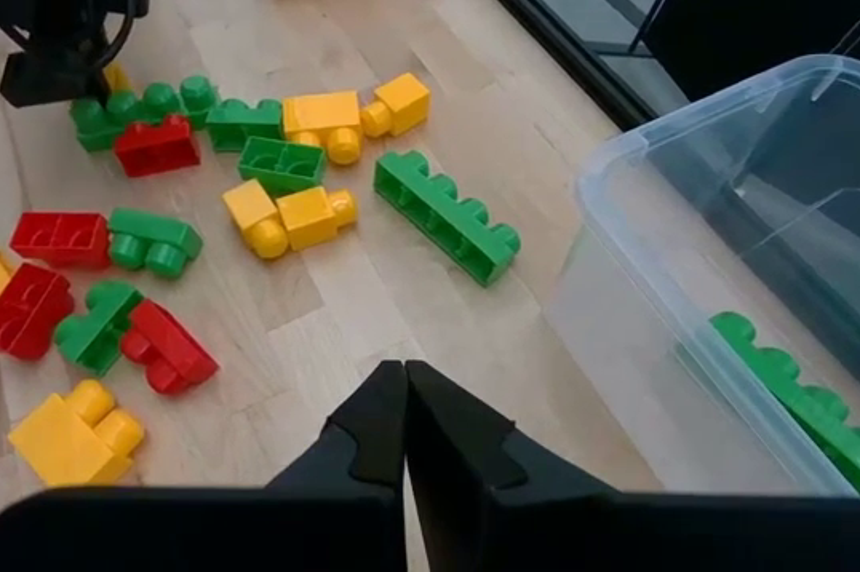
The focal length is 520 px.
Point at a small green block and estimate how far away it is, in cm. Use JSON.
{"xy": [90, 331], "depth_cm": 35.0}
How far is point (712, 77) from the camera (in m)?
1.413
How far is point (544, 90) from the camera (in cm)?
47.1
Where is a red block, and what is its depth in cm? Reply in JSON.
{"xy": [160, 347], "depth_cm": 34.5}
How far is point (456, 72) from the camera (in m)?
0.487
